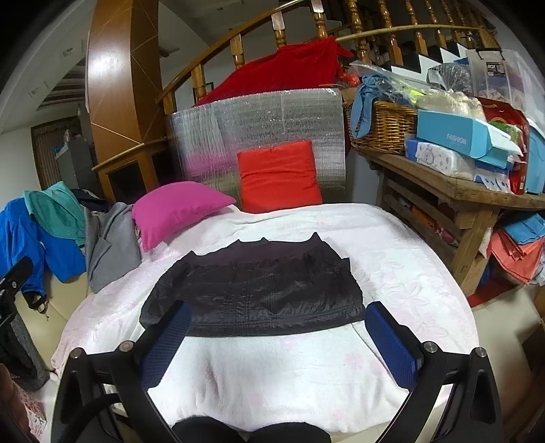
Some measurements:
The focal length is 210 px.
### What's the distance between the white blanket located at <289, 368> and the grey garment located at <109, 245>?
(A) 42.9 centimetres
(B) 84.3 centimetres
(B)

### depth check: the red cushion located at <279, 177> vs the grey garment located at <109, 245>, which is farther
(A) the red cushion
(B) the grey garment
(A)

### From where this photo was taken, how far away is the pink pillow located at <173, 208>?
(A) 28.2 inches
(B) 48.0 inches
(A)

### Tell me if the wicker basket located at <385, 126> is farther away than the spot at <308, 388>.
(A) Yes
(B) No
(A)

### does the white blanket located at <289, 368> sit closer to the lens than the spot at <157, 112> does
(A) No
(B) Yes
(B)

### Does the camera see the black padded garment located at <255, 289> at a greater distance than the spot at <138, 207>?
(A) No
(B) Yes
(A)

